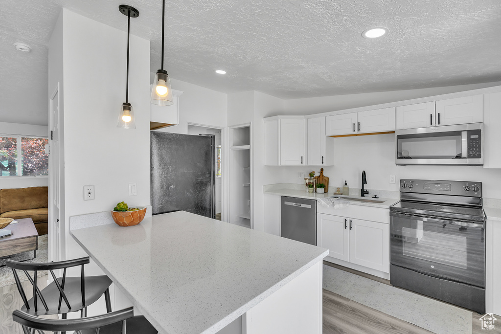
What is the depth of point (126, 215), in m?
1.833
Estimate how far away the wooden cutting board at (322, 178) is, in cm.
379.1
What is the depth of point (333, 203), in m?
3.100
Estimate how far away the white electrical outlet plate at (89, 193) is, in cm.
183.4
